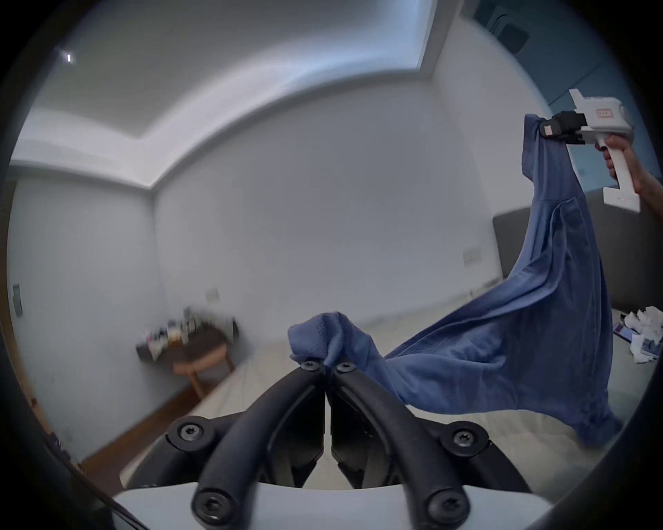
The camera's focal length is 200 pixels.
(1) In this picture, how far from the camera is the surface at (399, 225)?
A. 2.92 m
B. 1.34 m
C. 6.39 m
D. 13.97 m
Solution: B. 1.34 m
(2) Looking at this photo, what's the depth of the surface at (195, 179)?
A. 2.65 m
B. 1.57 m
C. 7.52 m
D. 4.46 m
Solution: B. 1.57 m
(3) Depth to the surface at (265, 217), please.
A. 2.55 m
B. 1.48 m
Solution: B. 1.48 m
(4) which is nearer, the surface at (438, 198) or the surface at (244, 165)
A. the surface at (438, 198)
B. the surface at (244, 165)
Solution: A. the surface at (438, 198)
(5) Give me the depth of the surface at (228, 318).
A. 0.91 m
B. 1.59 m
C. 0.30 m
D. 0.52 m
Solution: B. 1.59 m
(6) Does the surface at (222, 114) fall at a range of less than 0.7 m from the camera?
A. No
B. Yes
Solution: A. No
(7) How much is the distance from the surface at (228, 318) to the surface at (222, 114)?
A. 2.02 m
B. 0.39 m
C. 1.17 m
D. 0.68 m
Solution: A. 2.02 m
